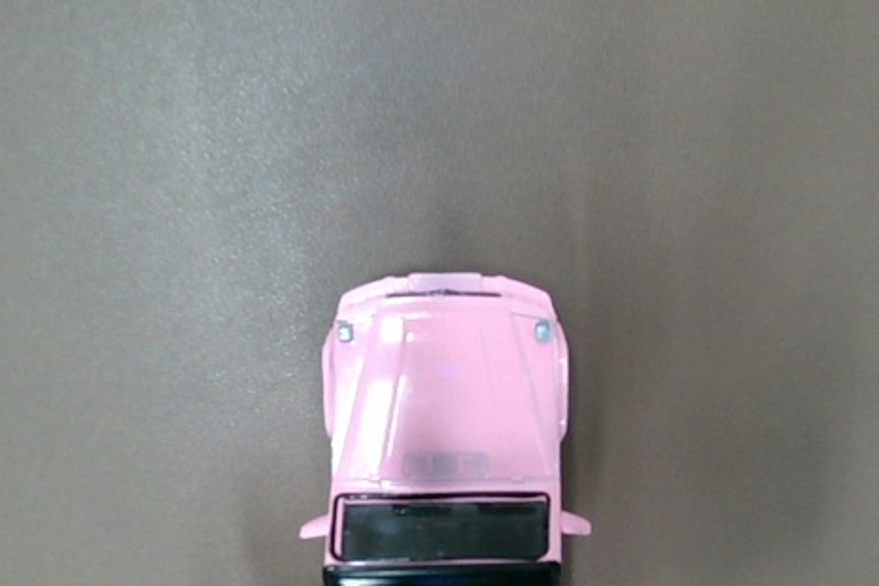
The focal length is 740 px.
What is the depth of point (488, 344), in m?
0.15
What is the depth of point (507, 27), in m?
0.15
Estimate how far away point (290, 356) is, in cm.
16.1
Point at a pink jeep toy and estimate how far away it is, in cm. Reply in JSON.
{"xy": [445, 367], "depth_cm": 14.8}
